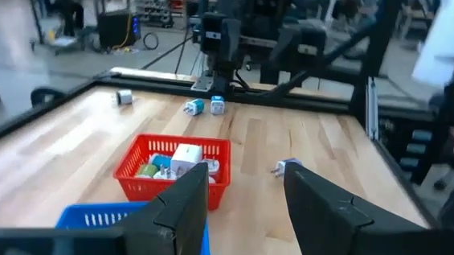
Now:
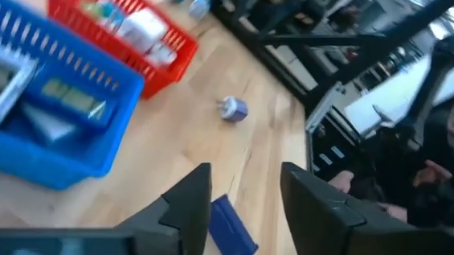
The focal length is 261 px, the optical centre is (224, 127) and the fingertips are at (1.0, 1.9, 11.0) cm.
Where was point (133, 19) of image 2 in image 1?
[176, 158]
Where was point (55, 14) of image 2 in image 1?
[130, 193]
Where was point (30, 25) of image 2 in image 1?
[119, 213]
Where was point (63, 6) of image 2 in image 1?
[130, 182]
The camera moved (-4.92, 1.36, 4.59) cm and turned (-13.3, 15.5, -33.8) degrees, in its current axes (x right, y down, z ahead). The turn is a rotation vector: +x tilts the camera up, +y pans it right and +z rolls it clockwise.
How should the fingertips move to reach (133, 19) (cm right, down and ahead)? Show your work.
In image 1: (176, 158)
Lens distortion: small
Corrected for the turn = (176, 158) rotated by (13.3, -15.5, 33.8) degrees = (108, 43)
Shift in x = 108 - 133 = -25 px
Pixels from centre = 108 - 224 = -116 px
Depth = (focal length * move right - pixels from centre * move ahead) / shift = (261 * (-4.92) - (-116) * 4.59) / (-25) = (-1284.12 - (-532.44)) / (-25) = -751.68 / (-25) = 30.1 cm
Right of the camera = (x - centre x) * depth / focal length = (133 - 224) * 30.1 / 261 = -10.5 cm
Down from the camera = (y - centre y) * depth / focal length = (19 - 127) * 30.1 / 261 = -12.5 cm
From the fingertips = (right, down, depth) - fingertips = (-10.5, -12.5, 30.1) - (1.0, 1.9, 11.0) = (-11.5, -14.4, 19.1) cm
Between the fingers? no
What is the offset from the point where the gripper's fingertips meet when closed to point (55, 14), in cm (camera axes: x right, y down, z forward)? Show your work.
In image 1: (130, 193)
Lens distortion: small
Corrected for the turn = (130, 193) rotated by (13.3, -15.5, 33.8) degrees = (37, 44)
Shift in y = 44 - 14 = 30 px
Pixels from centre = 44 - 127 = -83 px
Depth = (focal length * move down - pixels from centre * move ahead) / shift = (261 * 1.36 - (-83) * 4.59) / 30 = (354.96 - (-380.97)) / 30 = 735.93 / 30 = 24.5 cm
Right of the camera ~ -16.0 cm
Down from the camera ~ -10.7 cm
From the fingertips = (right, down, depth) - fingertips = (-16.0, -10.7, 24.5) - (1.0, 1.9, 11.0) = (-17.0, -12.6, 13.5) cm
Between the fingers? no
